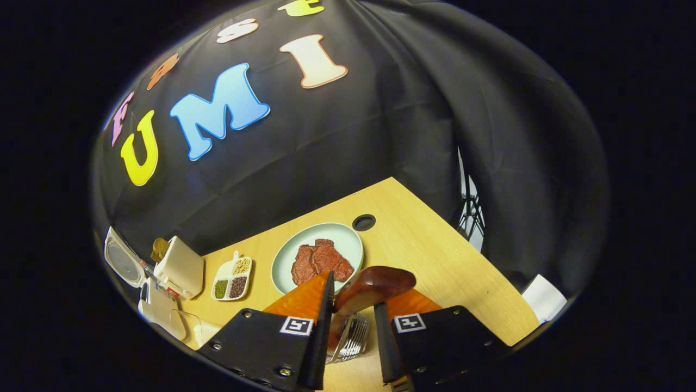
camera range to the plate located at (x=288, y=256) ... 14.3 in
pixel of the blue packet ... can't see any blue packet
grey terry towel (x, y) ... grey terry towel not visible
